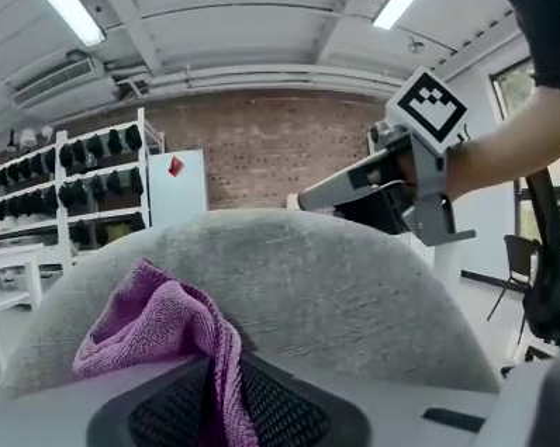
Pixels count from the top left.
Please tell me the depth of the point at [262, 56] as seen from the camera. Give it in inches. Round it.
about 92 in
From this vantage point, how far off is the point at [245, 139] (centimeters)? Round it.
about 245 cm
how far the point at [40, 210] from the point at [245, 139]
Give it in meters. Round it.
about 2.49 m
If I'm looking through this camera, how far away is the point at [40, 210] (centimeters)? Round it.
about 135 cm
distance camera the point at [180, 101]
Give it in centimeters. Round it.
about 226 cm
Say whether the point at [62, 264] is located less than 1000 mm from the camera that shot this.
no
